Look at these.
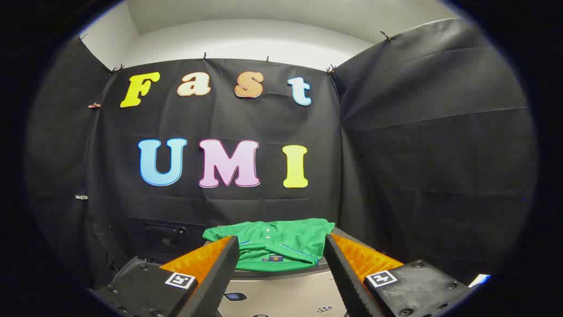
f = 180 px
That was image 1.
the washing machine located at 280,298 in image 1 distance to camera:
10.9 in.
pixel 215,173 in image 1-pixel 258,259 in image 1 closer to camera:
Pixel 258,259 in image 1.
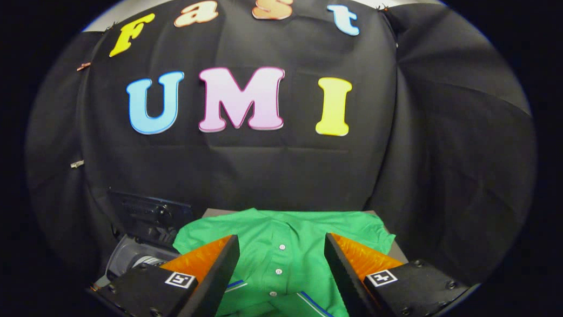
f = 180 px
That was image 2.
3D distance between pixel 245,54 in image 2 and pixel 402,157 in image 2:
34.2 in.
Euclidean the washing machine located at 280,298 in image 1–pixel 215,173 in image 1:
31.8 in.
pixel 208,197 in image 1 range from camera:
35.7 in.
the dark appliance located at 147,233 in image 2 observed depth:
15.2 in.
